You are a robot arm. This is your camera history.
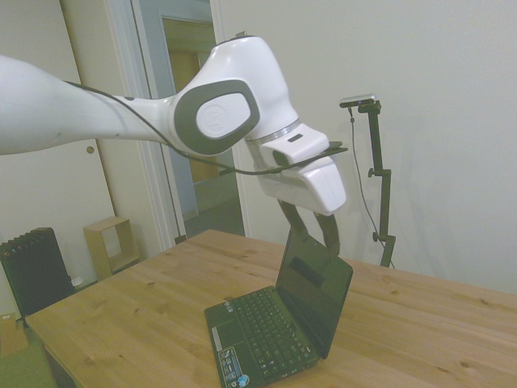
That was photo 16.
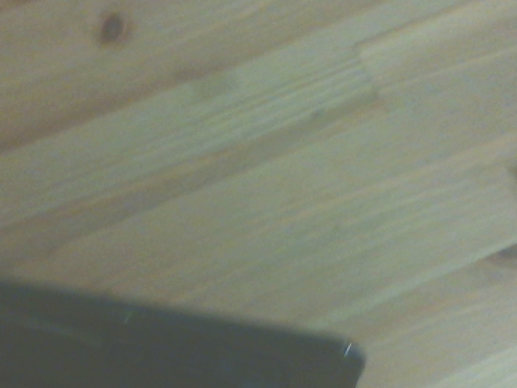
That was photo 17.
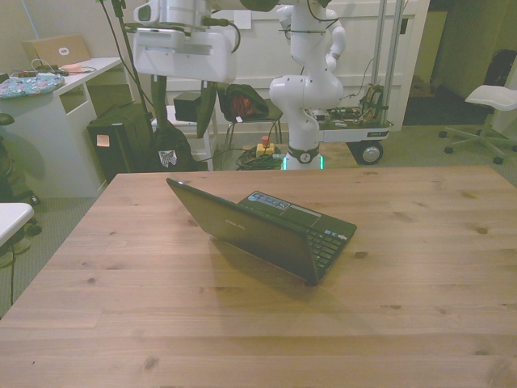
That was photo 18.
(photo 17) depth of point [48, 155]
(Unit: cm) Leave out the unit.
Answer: 44.4
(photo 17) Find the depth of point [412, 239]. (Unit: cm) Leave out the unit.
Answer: 44.0
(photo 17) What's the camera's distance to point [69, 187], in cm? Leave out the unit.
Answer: 43.8
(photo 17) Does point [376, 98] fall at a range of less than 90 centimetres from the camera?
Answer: Yes.
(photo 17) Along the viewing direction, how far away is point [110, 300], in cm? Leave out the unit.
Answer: 41.5
